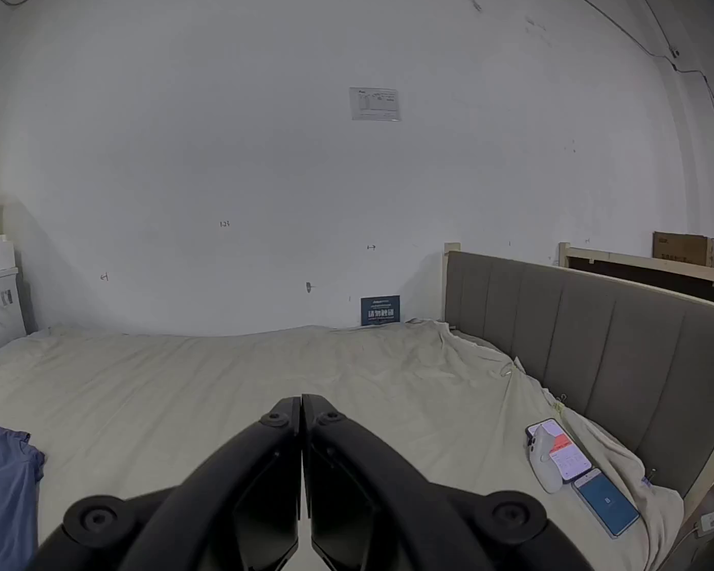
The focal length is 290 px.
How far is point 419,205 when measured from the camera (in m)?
1.24

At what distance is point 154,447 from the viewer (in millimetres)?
421

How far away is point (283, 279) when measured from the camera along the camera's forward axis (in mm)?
1178

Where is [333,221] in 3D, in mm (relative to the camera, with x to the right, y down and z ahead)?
(-93, -264, 1178)

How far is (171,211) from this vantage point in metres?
1.03

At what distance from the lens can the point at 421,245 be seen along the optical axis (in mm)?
1272

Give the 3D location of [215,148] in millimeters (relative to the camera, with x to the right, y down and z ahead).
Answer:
(-573, -576, 1020)

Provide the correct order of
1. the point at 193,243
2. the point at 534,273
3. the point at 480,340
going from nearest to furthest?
the point at 534,273 → the point at 480,340 → the point at 193,243

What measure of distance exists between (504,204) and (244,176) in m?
1.23

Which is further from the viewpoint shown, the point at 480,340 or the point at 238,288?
the point at 238,288

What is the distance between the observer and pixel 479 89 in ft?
3.92

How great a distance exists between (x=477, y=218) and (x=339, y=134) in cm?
74.2

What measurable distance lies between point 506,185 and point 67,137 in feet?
7.44

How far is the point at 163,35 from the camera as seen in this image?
830 millimetres

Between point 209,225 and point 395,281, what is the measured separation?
83.4cm

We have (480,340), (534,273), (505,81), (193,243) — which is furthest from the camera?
(505,81)

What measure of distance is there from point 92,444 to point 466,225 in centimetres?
152.9

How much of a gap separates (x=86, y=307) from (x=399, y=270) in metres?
1.54

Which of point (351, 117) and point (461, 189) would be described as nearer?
point (351, 117)

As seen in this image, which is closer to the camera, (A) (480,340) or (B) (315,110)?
(A) (480,340)

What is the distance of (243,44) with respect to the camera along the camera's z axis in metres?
0.94

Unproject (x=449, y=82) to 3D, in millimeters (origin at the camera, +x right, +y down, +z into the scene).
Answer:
(498, -974, 1162)

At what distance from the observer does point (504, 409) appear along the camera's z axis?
1.874 ft
